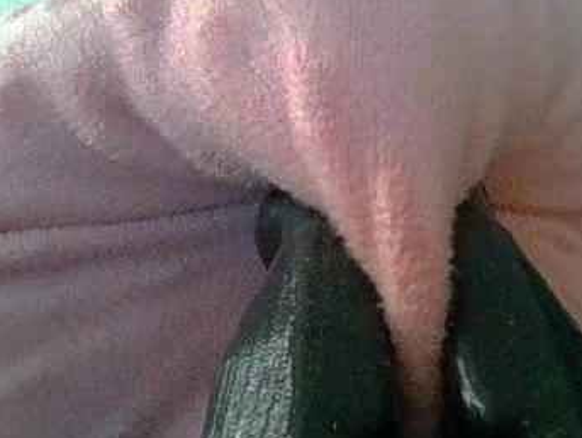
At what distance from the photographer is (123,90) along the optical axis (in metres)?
0.096

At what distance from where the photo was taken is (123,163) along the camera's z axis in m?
0.102

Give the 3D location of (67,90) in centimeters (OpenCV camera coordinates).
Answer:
(-3.3, -1.9, 10.0)

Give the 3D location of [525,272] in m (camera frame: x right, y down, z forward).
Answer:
(0.023, 0.005, 0.067)

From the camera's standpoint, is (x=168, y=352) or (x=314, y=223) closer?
(x=314, y=223)

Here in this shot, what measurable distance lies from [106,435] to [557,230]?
79 mm

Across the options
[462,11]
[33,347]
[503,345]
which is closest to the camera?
[503,345]

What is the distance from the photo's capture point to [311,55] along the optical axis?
7.4cm

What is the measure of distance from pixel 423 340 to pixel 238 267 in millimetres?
45

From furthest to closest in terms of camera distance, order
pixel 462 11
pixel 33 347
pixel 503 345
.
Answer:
pixel 33 347, pixel 462 11, pixel 503 345

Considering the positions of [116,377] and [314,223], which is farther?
[116,377]

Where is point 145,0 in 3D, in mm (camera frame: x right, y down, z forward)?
(-20, -30, 93)

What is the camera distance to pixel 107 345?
0.347ft

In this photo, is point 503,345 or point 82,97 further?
point 82,97

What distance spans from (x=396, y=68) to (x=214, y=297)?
50 mm

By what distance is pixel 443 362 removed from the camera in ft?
0.217

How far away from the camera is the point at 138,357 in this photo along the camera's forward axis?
105 mm

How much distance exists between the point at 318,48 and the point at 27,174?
5.5 centimetres

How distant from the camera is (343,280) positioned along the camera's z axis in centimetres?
6.8

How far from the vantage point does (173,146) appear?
0.318ft

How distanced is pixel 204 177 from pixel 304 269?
0.035 meters

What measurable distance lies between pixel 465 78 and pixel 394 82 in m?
0.012

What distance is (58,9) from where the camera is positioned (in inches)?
4.15
